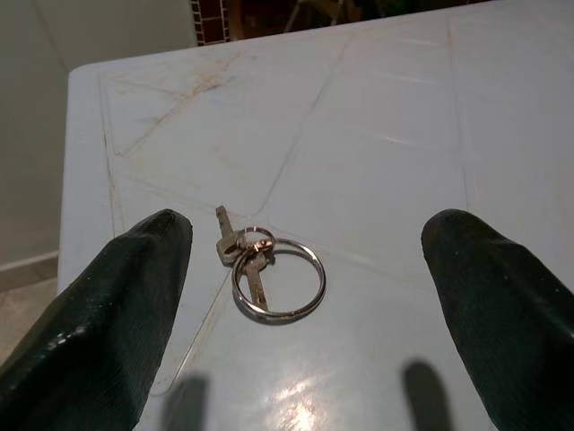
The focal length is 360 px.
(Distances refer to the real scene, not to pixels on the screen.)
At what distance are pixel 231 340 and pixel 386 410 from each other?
63mm

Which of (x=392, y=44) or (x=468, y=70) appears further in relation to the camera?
(x=392, y=44)

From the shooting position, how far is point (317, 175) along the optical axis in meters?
0.221

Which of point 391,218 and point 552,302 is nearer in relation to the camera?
point 552,302

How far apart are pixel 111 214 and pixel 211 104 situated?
5.34 inches

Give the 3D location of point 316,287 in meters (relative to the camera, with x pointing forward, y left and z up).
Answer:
(0.167, -0.013, -0.034)

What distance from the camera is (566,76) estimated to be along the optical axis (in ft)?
1.047

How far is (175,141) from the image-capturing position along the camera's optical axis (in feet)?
0.839

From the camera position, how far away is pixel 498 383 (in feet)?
0.231

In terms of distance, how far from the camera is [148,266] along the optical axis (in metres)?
0.072

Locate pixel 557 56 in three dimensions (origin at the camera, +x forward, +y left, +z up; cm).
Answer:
(35.6, -26.6, 15.4)

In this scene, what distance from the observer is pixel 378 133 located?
25.6 cm

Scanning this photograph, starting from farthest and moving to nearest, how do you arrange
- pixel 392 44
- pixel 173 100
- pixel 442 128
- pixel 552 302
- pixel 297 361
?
pixel 392 44
pixel 173 100
pixel 442 128
pixel 297 361
pixel 552 302

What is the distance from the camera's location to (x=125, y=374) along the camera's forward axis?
0.207 feet

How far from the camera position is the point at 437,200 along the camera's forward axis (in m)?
0.201

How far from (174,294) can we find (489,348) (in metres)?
0.069

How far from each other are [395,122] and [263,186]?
0.390 ft

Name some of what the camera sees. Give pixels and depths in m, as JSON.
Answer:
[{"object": "small metal keys", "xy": [243, 257], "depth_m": 0.176}]
